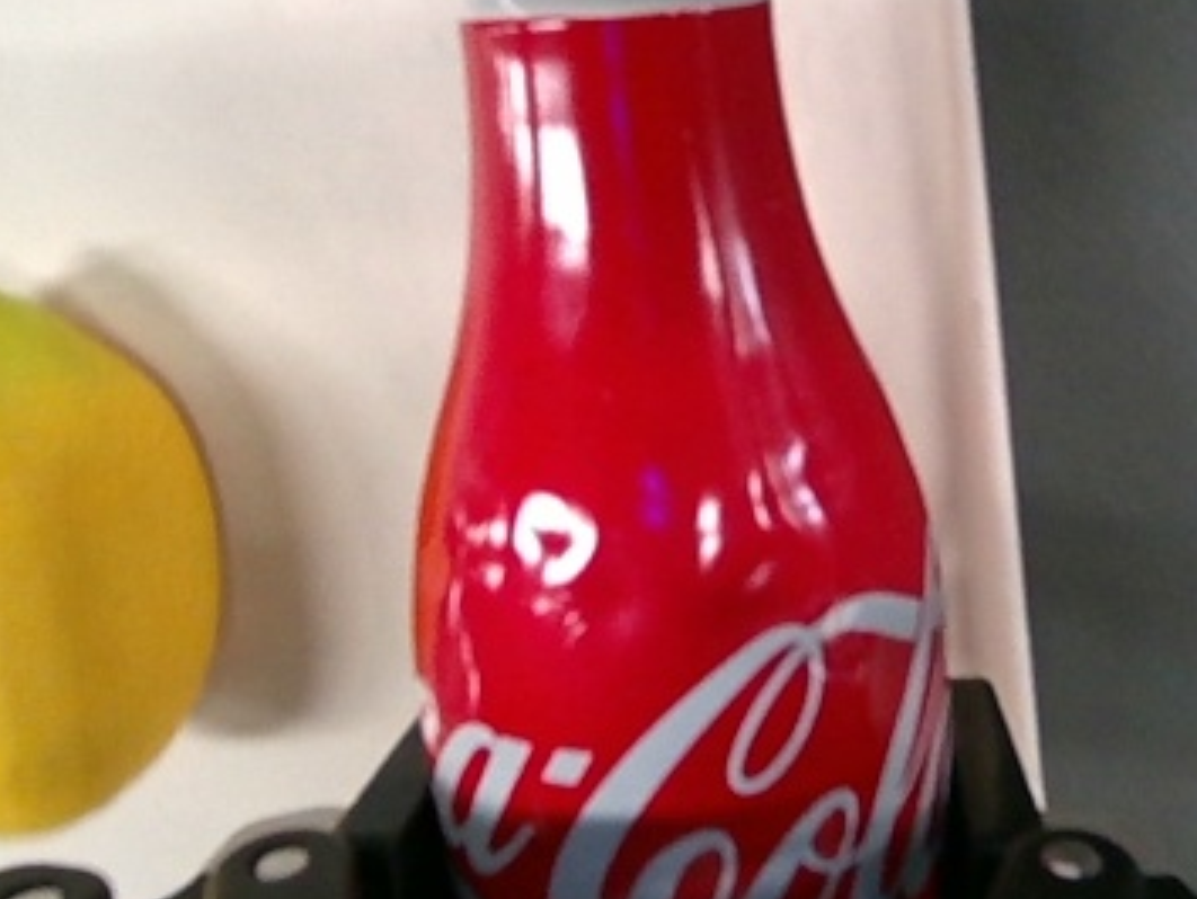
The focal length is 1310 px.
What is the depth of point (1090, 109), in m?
0.168
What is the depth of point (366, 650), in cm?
20.9
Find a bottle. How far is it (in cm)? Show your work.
Position in the image: (667, 393)
Endpoints: (441, 414), (890, 414)
Span in pixels = 890 - 441 = 449 px
Actual span ≈ 4.1 cm
Distance = focal length × actual span / span in pixels = 1310 × 4.1 / 449 = 12.0 cm
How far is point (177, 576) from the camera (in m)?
0.185
